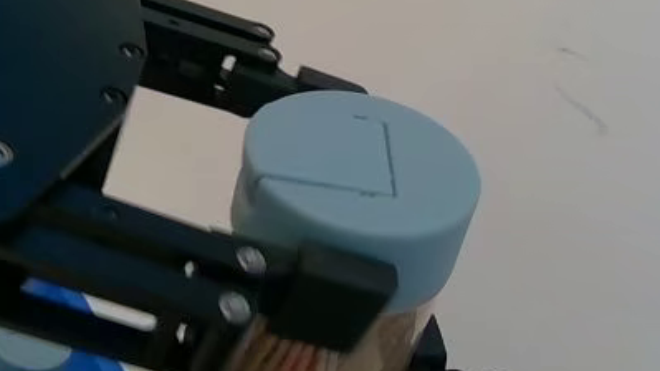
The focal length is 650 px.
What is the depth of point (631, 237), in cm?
33.3
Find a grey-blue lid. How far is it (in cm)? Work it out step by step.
Pixel: (348, 169)
Edge pixels: (246, 130), (462, 240)
Size in pixels = √((462 − 246)² + (240 − 130)²) = 242 px
Physical size ≈ 4.8 cm
Depth = focal length × physical size ÷ size in pixels = 650 × 4.8 ÷ 242 = 12.9 cm
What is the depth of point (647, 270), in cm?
32.6
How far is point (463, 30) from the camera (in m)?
0.427
